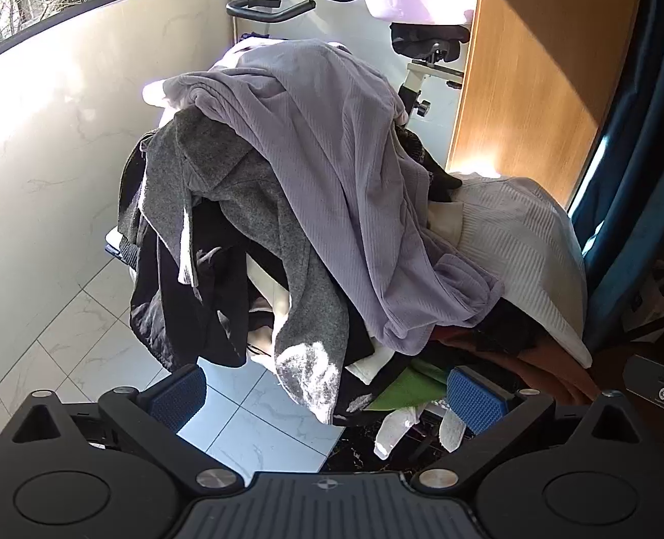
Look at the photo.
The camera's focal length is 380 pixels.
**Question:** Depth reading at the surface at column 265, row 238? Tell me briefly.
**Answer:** It's 0.489 m away.

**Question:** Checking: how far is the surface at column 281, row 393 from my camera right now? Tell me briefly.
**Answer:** Approximately 1.068 m.

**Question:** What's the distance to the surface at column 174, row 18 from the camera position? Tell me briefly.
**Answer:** Roughly 1.166 m.

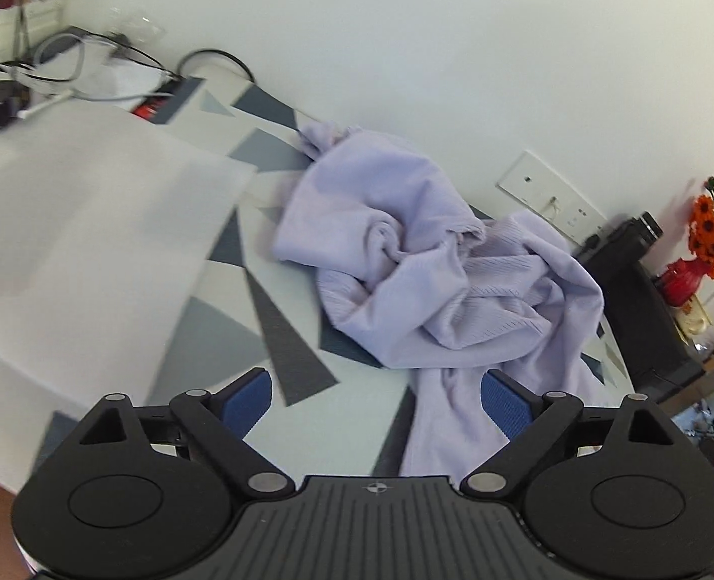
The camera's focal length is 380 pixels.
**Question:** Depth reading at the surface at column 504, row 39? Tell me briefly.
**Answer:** It's 0.447 m away.

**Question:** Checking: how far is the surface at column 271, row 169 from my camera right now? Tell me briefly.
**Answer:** Approximately 0.423 m.

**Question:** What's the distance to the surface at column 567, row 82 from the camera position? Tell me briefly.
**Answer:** Roughly 0.486 m.

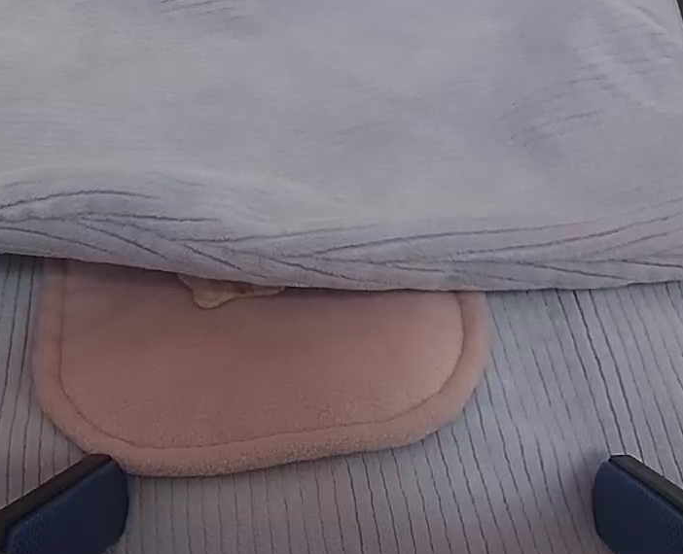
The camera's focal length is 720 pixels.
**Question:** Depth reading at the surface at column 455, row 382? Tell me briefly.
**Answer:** It's 0.155 m away.

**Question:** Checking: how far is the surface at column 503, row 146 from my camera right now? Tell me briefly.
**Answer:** Approximately 0.191 m.

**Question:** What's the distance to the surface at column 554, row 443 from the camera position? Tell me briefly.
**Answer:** Roughly 0.148 m.

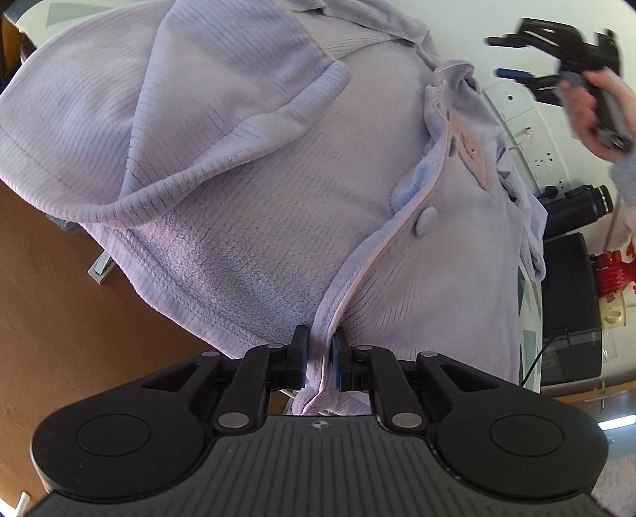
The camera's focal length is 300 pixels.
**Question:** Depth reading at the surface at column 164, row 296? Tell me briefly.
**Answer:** It's 0.123 m away.

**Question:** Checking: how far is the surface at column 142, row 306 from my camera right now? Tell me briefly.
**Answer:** Approximately 0.703 m.

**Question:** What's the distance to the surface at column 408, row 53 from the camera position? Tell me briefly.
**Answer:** Roughly 0.376 m.

